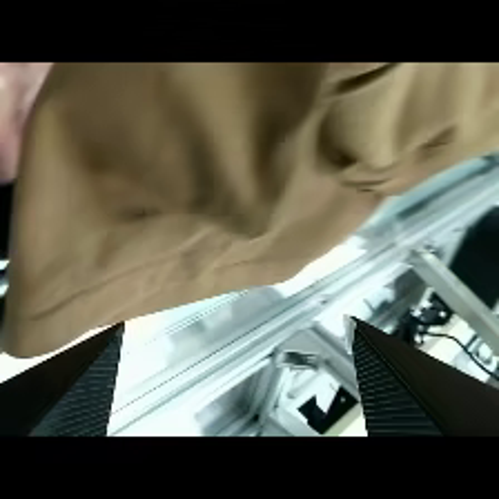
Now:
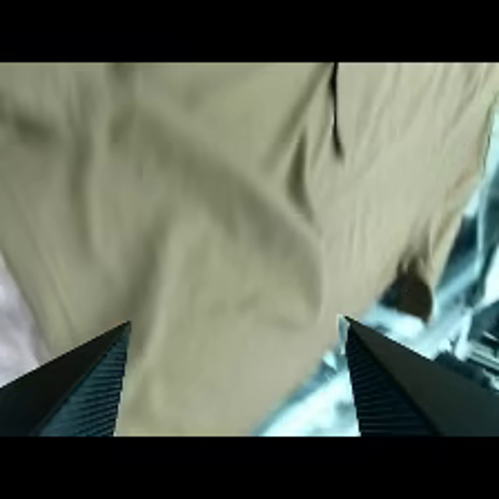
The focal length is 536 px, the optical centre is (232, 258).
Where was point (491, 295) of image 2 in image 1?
out of view
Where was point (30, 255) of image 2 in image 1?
out of view
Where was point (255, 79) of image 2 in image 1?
out of view
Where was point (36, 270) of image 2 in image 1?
out of view
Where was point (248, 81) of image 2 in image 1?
out of view
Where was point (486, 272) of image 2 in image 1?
out of view
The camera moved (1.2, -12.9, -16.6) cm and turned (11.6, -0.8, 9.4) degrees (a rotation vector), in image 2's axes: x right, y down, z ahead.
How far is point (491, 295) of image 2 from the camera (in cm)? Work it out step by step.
In image 1: out of view, so can't triangulate
Estimated depth: about 99.4 cm
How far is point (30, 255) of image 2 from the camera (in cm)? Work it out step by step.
In image 1: out of view, so can't triangulate
Estimated depth: about 24.7 cm
